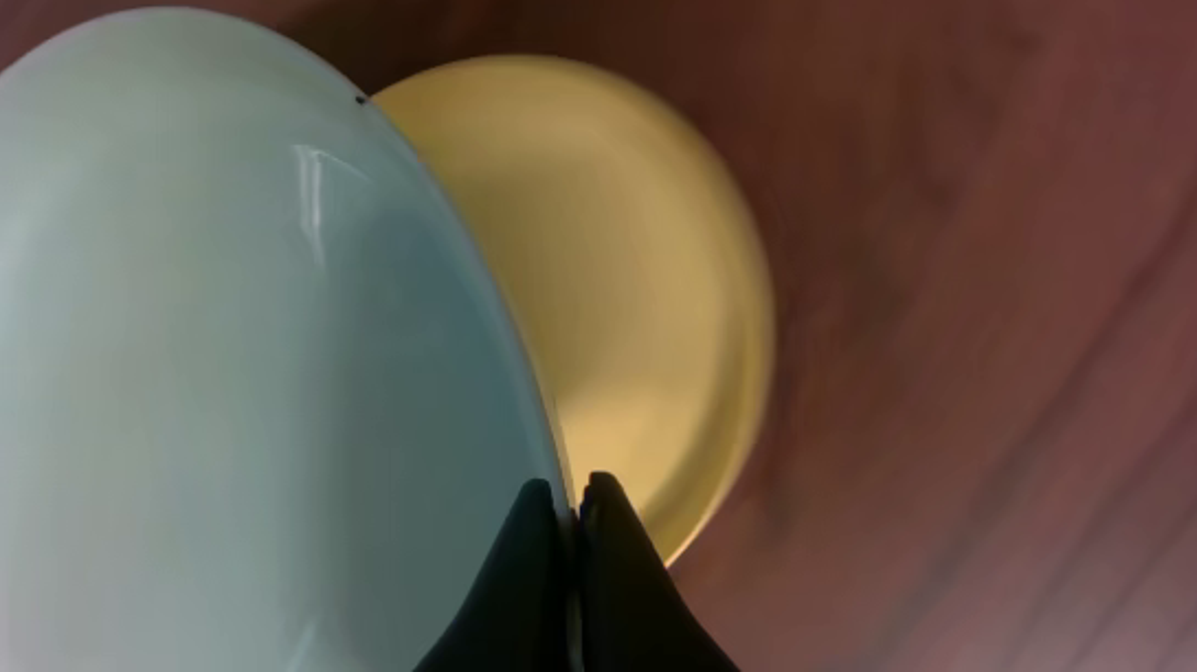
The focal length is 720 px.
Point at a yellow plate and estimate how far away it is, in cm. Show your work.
Location: (589, 187)
Endpoints: (511, 58), (729, 486)
Size in the image = sqrt((729 - 511)^2 + (486 - 58)^2) = 480 px
Physical size: about 15.3 cm
Distance from the camera = focal length * physical size / size in the image = 720 * 15.3 / 480 = 22.9 cm
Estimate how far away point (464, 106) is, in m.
0.241
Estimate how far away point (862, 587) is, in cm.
19.3
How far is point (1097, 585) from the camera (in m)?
0.179
